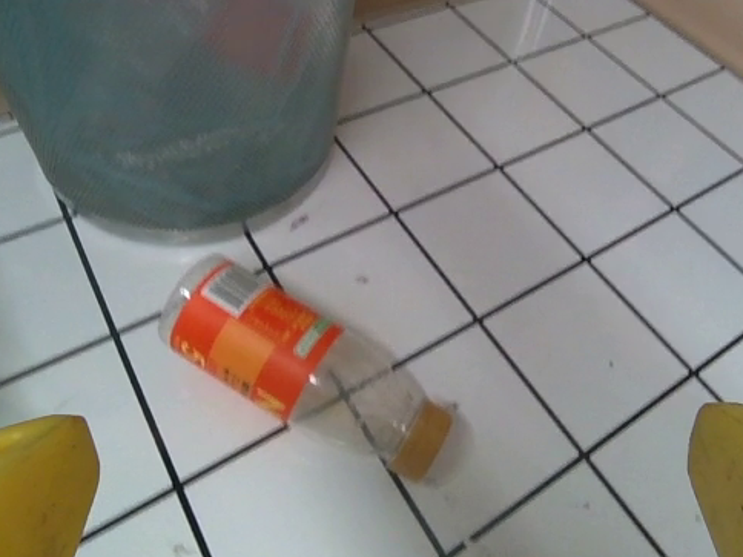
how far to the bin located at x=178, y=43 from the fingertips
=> about 9.2 in
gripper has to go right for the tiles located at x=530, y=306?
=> yes
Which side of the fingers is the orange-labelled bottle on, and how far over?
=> 2.0 in left
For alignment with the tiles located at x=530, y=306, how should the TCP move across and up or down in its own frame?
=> 3.9 in right, 6.3 in down
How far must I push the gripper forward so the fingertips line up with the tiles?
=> about 10.5 in
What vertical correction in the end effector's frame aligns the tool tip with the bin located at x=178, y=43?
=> 0.8 in up
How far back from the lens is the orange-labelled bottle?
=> about 11.9 in
